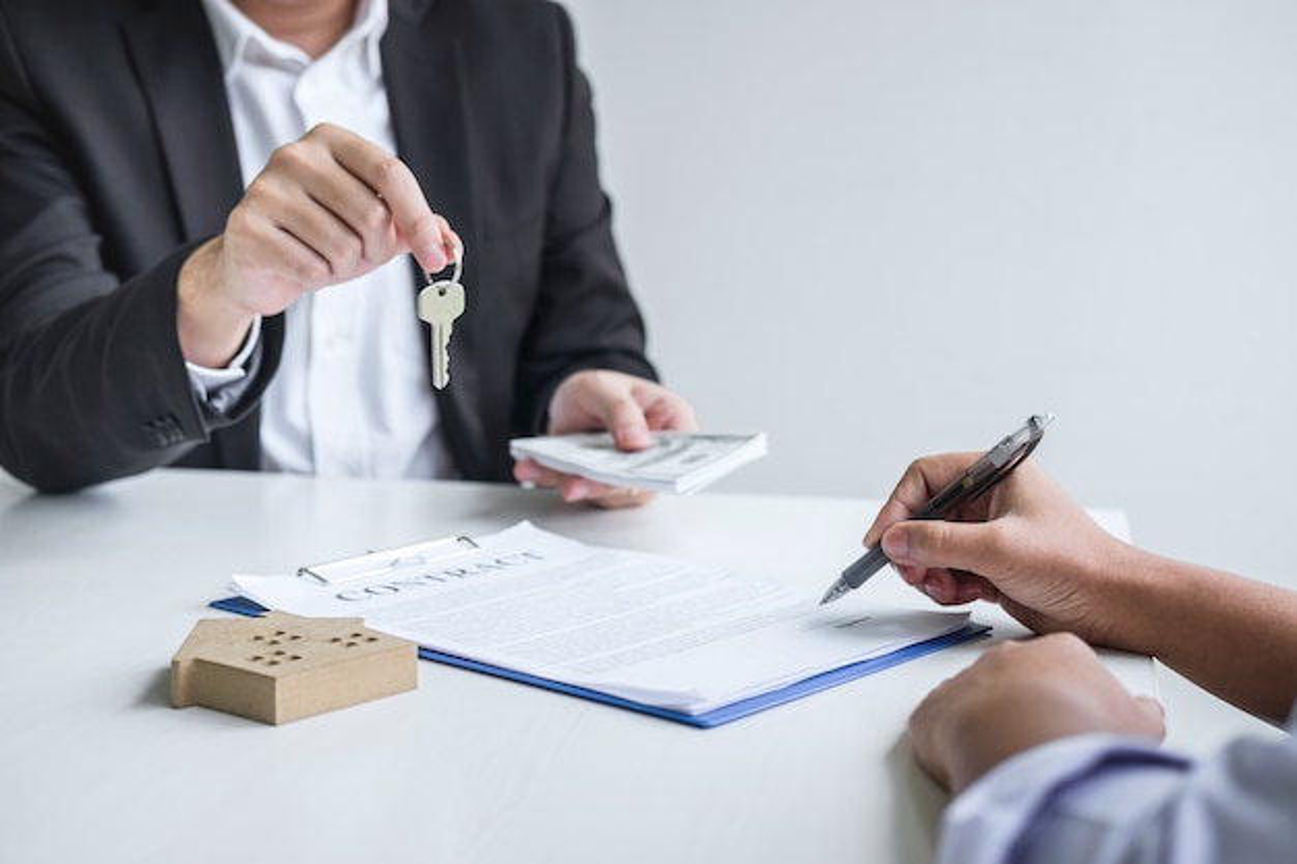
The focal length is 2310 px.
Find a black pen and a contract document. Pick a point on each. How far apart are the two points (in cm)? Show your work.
Black pen: at (952, 498), depth ~ 111.4 cm
Contract document: at (614, 622), depth ~ 107.4 cm
Difference in the image plane ~ 17.2 cm
Depth difference = 111.4 - 107.4 = 4.0 cm
Distance = sqrt(difference in the image plane**2 + depth difference**2) = sqrt(17.2**2 + 4.0**2) = 17.7 cm
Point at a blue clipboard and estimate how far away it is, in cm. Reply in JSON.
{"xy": [678, 715], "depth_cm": 95.6}
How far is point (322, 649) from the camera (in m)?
0.983
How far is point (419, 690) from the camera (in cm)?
99.5
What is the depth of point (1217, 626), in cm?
102.3
